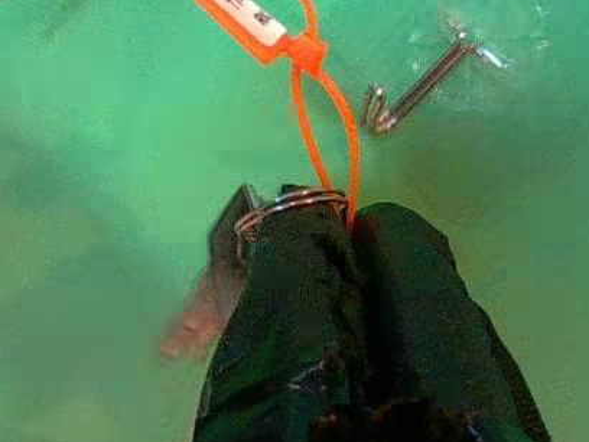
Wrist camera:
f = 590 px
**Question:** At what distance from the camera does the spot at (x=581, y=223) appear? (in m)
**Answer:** 0.108 m

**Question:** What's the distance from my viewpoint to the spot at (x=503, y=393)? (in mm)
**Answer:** 65 mm

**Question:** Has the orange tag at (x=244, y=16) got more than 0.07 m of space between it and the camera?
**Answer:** yes

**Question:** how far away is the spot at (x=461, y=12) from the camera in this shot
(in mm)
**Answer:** 109 mm

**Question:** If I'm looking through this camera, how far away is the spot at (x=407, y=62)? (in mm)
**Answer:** 117 mm

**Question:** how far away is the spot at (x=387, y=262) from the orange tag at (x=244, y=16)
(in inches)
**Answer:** 1.9 in

